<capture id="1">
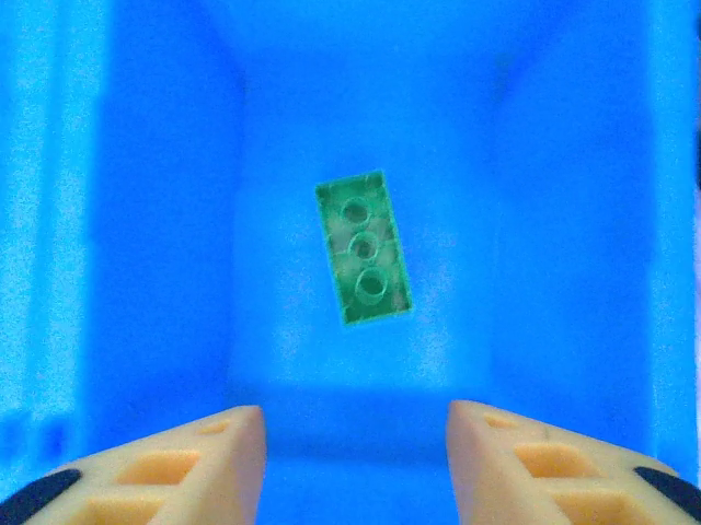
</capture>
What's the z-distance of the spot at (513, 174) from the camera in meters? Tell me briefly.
0.188 m.
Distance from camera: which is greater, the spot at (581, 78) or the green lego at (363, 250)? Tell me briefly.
I think the green lego at (363, 250).
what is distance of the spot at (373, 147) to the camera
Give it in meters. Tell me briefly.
Depth: 0.208 m.
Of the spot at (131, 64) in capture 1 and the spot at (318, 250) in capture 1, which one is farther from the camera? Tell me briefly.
The spot at (318, 250) in capture 1 lies farther out.
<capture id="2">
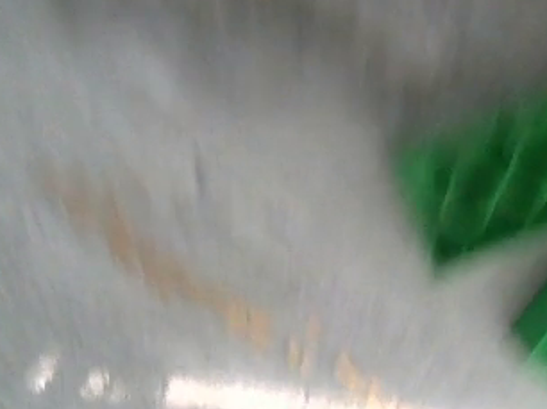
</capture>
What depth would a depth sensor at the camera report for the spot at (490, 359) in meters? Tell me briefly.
Its depth is about 0.196 m.
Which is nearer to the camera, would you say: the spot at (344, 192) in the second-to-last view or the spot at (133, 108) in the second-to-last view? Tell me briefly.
It's the spot at (133, 108) in the second-to-last view.
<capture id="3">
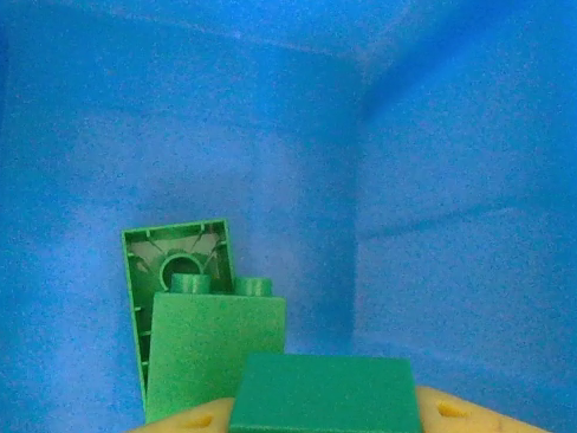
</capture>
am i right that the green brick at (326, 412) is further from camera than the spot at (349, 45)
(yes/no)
no
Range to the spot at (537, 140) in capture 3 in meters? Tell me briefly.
0.094 m, roughly.
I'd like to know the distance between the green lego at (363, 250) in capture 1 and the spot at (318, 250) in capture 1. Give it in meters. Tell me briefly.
Estimated: 0.027 m.
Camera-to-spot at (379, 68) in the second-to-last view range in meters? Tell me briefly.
About 0.182 m.
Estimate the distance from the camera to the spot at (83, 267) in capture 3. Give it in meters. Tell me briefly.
0.157 m or so.
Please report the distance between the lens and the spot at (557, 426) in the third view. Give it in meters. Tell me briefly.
Around 0.083 m.
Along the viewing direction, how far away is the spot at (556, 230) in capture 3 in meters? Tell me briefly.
Maybe 0.087 m.
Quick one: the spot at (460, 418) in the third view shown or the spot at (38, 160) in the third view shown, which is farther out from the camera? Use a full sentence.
That would be the spot at (38, 160) in the third view shown.
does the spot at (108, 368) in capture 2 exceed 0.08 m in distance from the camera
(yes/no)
yes
